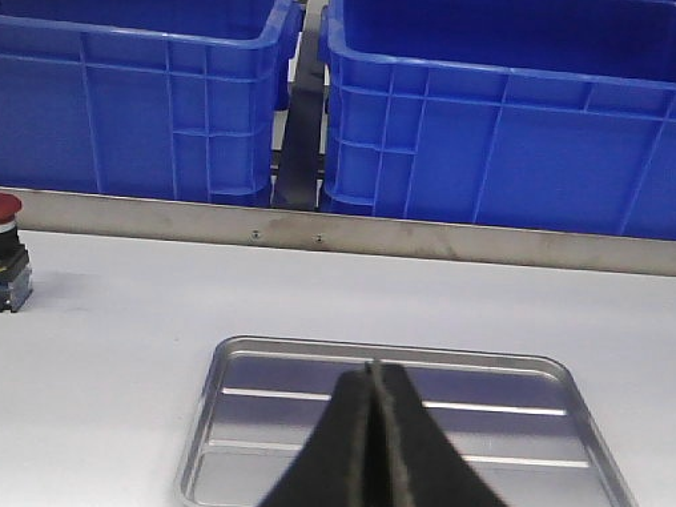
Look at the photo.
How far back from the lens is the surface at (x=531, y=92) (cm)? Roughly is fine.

52

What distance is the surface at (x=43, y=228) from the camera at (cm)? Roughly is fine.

59

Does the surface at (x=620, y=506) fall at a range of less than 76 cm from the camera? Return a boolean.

true

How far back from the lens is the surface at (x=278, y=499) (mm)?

76

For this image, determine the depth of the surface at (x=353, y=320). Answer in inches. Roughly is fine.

20

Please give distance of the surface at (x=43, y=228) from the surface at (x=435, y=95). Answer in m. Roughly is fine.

0.36

